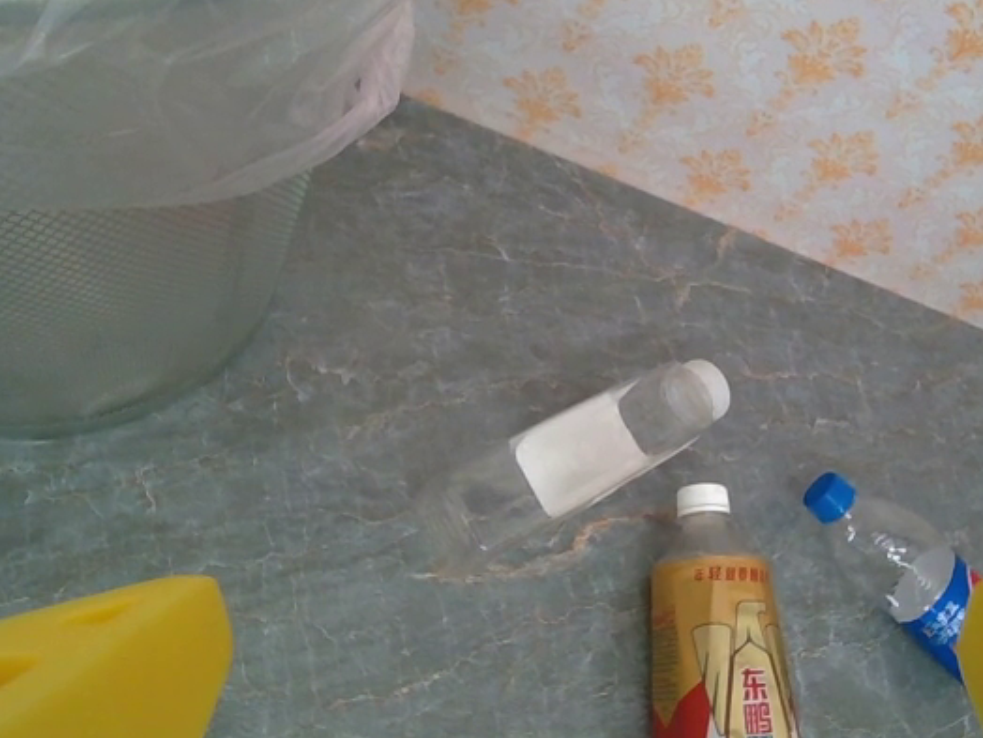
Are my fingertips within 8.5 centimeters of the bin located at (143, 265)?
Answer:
no
